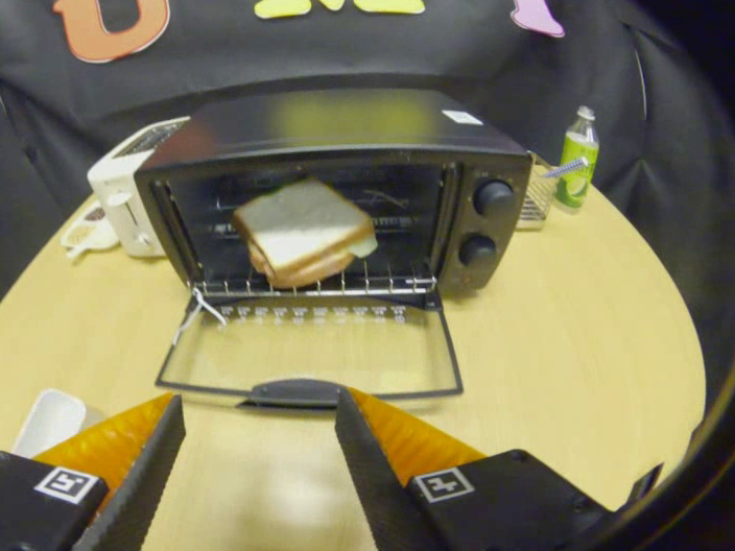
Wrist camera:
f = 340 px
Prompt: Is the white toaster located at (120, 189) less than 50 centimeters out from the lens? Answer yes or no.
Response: yes

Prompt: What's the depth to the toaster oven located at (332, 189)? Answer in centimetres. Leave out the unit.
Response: 33.6

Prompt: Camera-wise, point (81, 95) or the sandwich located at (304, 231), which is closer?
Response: sandwich located at (304, 231)

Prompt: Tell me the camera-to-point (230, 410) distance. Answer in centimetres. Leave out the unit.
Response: 25.5

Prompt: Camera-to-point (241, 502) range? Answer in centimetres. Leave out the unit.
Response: 18.3

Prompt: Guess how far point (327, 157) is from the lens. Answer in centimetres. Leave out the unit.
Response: 23.5

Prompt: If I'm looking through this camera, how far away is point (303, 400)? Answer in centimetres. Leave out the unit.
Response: 24.4

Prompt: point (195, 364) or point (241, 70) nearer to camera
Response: point (195, 364)

